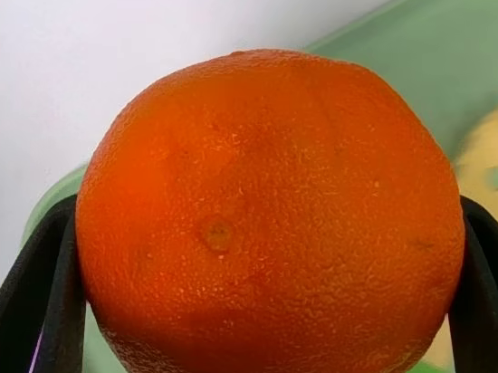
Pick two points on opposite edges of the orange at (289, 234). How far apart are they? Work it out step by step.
Actual size ≈ 6.2 cm
Edges: (87, 295), (456, 184)
Size in pixels = sqrt((456 - 87)^2 + (295 - 184)^2) = 385 px
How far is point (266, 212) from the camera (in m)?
0.082
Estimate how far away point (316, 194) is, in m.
0.083
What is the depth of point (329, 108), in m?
0.090
